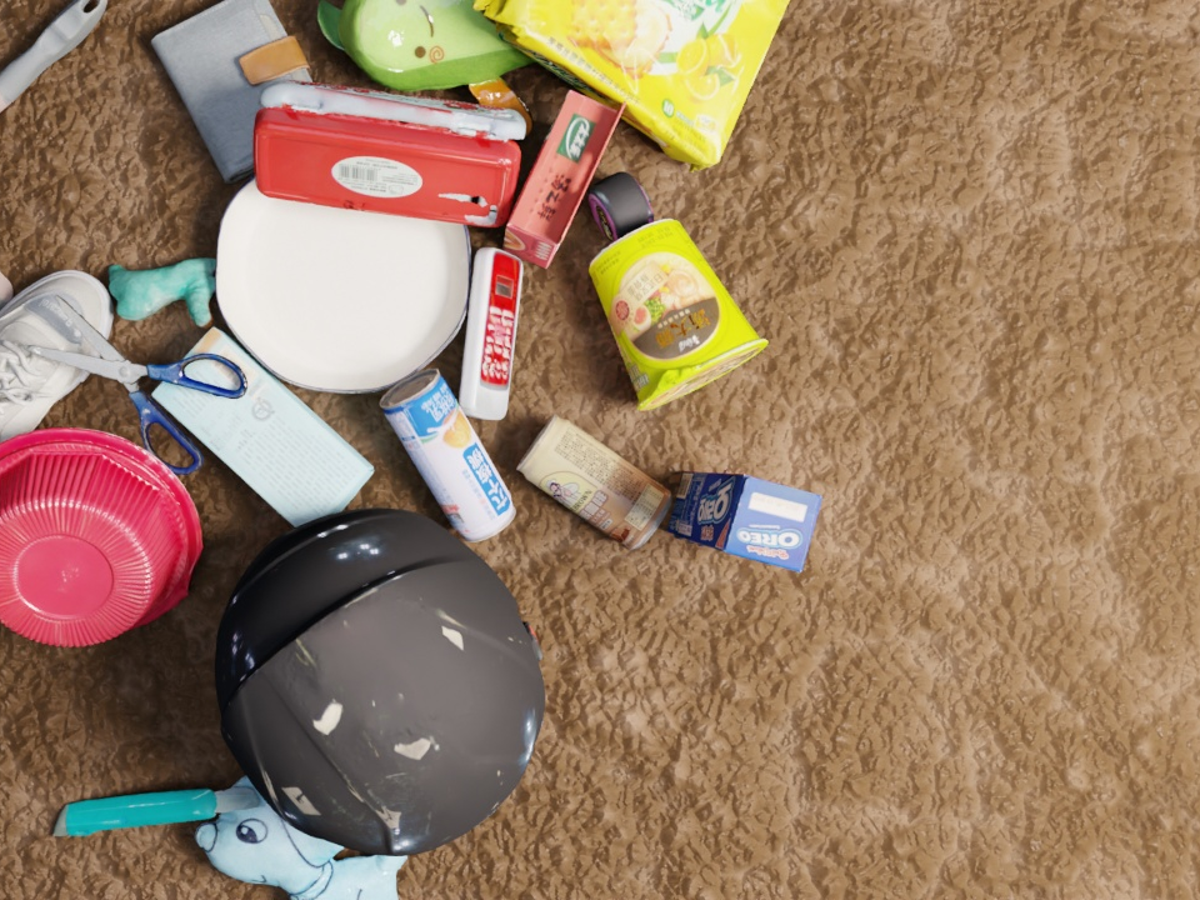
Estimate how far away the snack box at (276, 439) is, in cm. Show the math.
Edges: (190, 351), (353, 499)
Physical span across the line of sight ≈ 17.8 cm
Span in the image = √((353 - 190)² + (499 - 351)²) = 220 px
Focal length ≈ 1150 px
Depth = focal length · physical span / span in the image = 1150 · 17.8 / 220 = 93.0 cm
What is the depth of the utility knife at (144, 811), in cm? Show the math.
Edges: (56, 821), (258, 795)
Physical span across the line of sight ≈ 16.5 cm
Span in the image = √((258 - 56)² + (821 - 795)²) = 204 px
Depth = focal length · physical span / span in the image = 1150 · 16.5 / 204 = 93.0 cm
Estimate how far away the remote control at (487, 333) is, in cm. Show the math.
Edges: (501, 249), (480, 419)
Physical span across the line of sight ≈ 13.8 cm
Span in the image = √((501 - 480)² + (419 - 249)²) = 171 px
Depth = focal length · physical span / span in the image = 1150 · 13.8 / 171 = 92.8 cm
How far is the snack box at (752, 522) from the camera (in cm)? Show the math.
Edges: (673, 496), (813, 534)
Physical span across the line of sight ≈ 10.6 cm
Span in the image = √((813 - 673)² + (534 - 496)²) = 145 px
Depth = focal length · physical span / span in the image = 1150 · 10.6 / 145 = 84.1 cm
